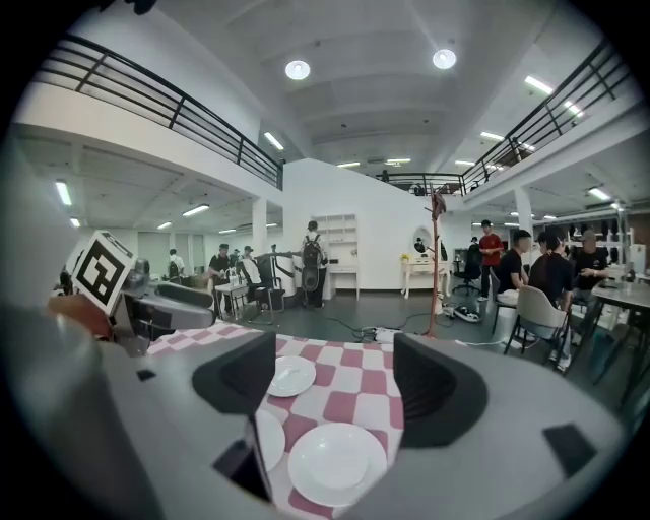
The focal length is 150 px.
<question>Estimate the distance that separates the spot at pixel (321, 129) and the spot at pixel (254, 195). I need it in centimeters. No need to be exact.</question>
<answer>About 444 cm.</answer>
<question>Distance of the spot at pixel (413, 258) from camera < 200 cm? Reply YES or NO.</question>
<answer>NO.</answer>
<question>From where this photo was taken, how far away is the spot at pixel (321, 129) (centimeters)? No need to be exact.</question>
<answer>About 500 cm.</answer>
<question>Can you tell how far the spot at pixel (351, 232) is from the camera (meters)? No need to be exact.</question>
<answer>About 3.62 m.</answer>
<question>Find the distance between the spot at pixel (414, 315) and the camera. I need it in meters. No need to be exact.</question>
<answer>About 2.23 m.</answer>
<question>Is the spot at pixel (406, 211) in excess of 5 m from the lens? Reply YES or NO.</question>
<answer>NO.</answer>
